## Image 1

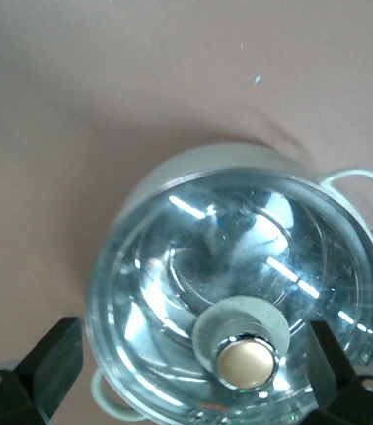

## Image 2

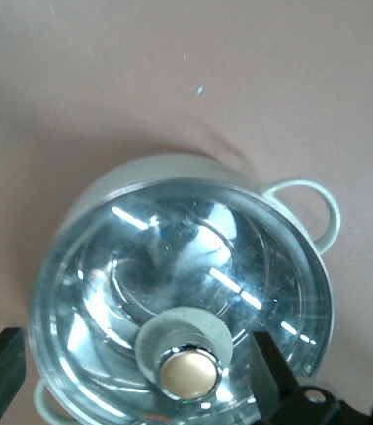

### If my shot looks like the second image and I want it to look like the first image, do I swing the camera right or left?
left

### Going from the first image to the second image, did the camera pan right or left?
right

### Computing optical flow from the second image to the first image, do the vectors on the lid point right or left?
right

